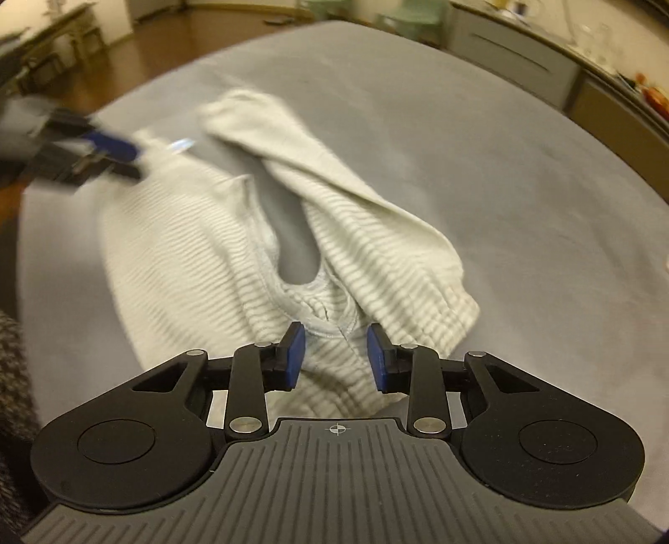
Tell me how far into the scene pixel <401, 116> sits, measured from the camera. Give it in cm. 34 cm.
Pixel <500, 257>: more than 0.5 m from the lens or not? No.
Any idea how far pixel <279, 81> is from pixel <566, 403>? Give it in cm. 48 cm.
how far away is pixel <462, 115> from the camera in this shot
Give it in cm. 35 cm.
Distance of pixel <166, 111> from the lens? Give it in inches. 14 in.
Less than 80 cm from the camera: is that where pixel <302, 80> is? Yes.
